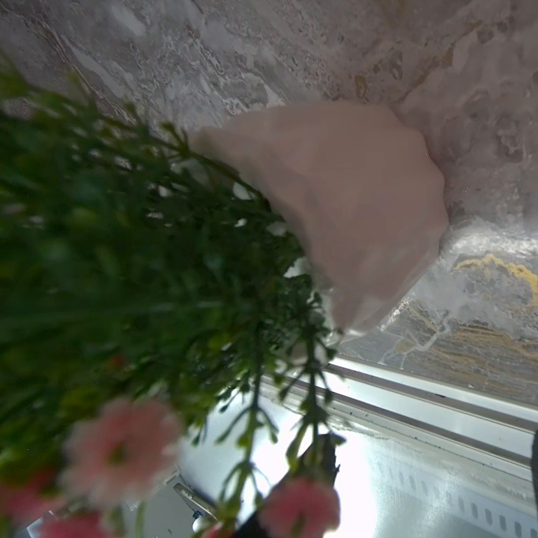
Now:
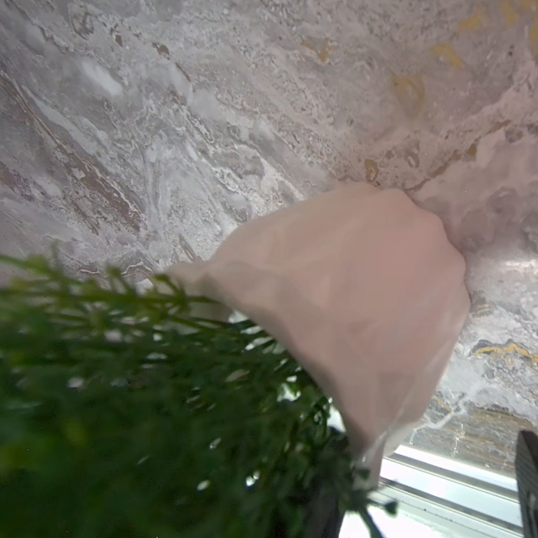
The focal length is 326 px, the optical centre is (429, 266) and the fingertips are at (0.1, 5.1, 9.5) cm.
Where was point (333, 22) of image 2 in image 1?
out of view
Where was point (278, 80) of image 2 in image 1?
[278, 3]
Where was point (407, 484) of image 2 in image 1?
[399, 412]
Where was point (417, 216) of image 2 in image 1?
[399, 129]
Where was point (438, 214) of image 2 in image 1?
[419, 127]
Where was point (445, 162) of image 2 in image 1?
[425, 70]
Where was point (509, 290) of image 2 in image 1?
[485, 198]
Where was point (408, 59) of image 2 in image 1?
out of view
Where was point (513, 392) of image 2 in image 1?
[492, 306]
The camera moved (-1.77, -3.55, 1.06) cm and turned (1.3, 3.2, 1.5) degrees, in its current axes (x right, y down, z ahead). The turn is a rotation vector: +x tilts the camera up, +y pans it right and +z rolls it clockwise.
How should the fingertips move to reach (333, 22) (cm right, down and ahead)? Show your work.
In image 1: out of view, so can't triangulate
Estimated depth ~ 12.4 cm
Right of the camera ~ -3.7 cm
Down from the camera ~ -8.7 cm
From the fingertips = (right, down, depth) - fingertips = (-3.7, -8.7, 12.4) - (0.1, 5.1, 9.5) = (-3.8, -13.8, 2.9) cm
Would closing now pinch that exact spot? no
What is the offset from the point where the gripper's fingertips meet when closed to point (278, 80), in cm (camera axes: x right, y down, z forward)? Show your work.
In image 1: (278, 3)
Lens distortion: small, but non-square pixels can throw off triangulation
Estimated depth ~ 14.3 cm
Right of the camera ~ -6.6 cm
Down from the camera ~ -7.6 cm
From the fingertips = (right, down, depth) - fingertips = (-6.6, -7.6, 14.3) - (0.1, 5.1, 9.5) = (-6.7, -12.7, 4.8) cm
Would closing now pinch that exact spot? no
